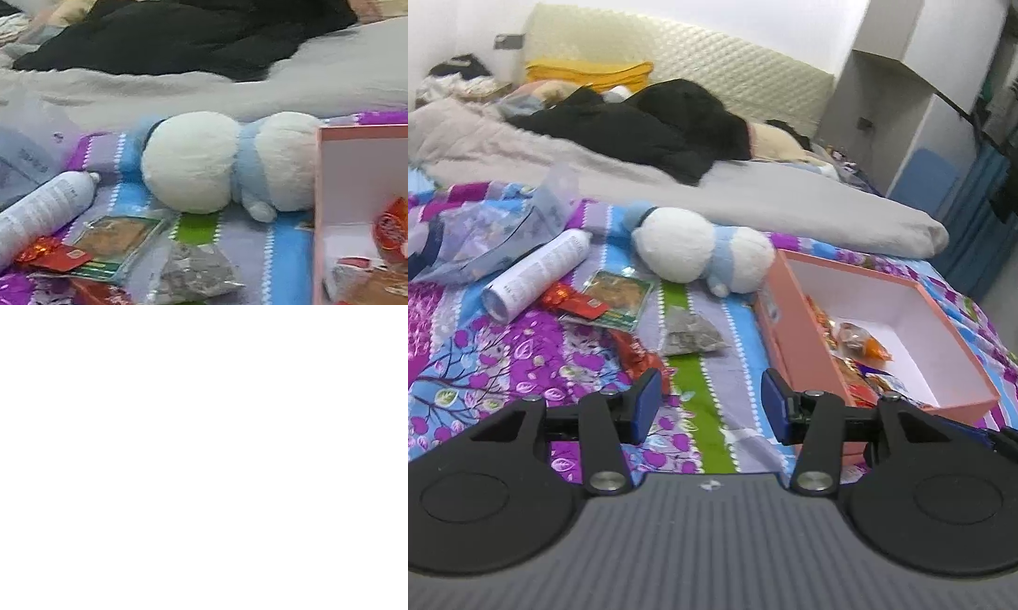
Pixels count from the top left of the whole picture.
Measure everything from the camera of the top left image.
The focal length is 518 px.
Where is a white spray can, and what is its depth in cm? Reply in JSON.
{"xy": [26, 227], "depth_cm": 59.2}
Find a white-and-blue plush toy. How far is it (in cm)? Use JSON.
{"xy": [228, 169], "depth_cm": 56.7}
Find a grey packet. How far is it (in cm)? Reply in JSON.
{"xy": [196, 272], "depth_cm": 48.3}
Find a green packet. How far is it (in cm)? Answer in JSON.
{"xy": [121, 241], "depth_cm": 57.5}
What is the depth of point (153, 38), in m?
0.878
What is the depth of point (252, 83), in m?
0.801
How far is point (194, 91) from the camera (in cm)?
81.9
